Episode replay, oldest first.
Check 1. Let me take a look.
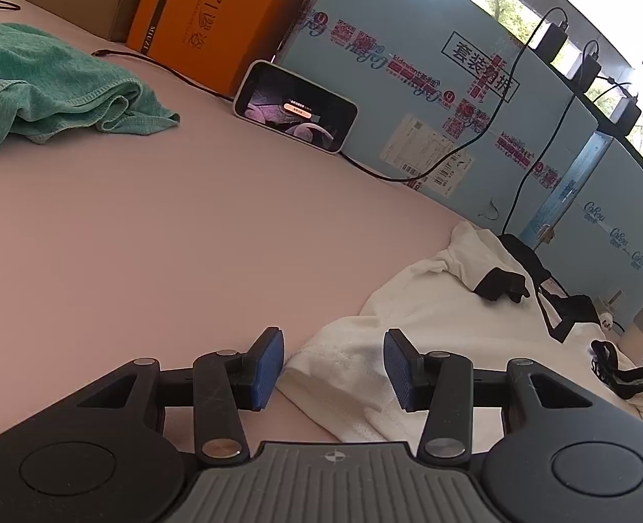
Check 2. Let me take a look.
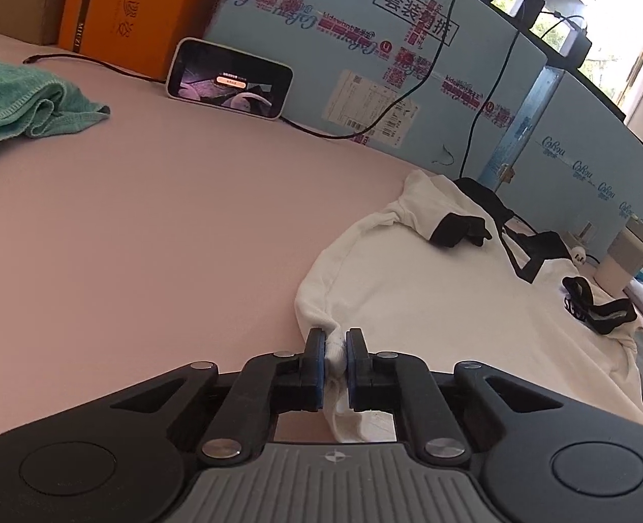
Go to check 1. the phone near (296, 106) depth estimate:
17 inches
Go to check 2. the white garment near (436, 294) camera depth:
11 inches
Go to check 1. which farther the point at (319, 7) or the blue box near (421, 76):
The blue box near (421, 76)
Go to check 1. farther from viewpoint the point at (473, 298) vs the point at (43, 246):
The point at (473, 298)
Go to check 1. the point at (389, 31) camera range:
16 inches
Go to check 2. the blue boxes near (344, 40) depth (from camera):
17 inches
